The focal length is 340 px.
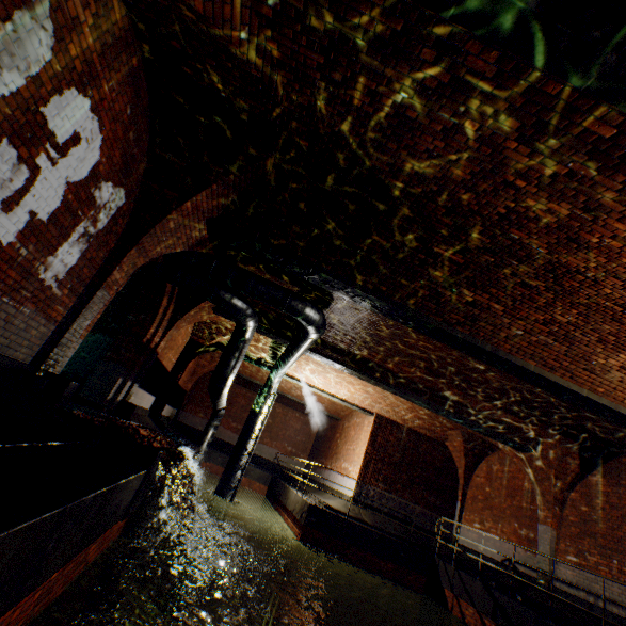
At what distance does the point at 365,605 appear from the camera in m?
11.8

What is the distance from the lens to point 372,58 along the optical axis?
134 inches

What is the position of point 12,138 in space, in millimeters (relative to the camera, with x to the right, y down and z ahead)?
(-3000, -1744, 3267)

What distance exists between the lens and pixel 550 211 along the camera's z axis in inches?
172

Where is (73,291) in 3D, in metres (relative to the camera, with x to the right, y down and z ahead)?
(-3.85, -0.34, 5.34)

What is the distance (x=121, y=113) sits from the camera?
15.0 feet

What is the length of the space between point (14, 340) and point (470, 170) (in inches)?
253

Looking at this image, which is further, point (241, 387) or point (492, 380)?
point (241, 387)

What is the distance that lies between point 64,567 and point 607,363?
8.82 metres

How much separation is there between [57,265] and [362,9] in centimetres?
486

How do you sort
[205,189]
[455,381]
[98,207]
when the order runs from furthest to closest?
[455,381] → [205,189] → [98,207]

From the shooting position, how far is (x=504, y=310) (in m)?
6.37

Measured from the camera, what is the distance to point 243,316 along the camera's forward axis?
9.19 metres

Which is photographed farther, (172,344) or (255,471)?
(255,471)

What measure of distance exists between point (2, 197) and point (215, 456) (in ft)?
66.8

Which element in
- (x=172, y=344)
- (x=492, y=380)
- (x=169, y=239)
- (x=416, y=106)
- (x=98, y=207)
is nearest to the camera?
(x=416, y=106)

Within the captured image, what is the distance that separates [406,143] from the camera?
4243 mm

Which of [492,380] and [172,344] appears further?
[172,344]

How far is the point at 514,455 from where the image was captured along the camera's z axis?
1310cm

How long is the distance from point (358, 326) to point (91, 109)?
24.2 feet

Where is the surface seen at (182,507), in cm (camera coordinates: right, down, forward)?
(-754, 1119, 1975)

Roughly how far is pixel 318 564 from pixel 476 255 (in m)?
11.6

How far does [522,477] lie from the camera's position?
13563 mm
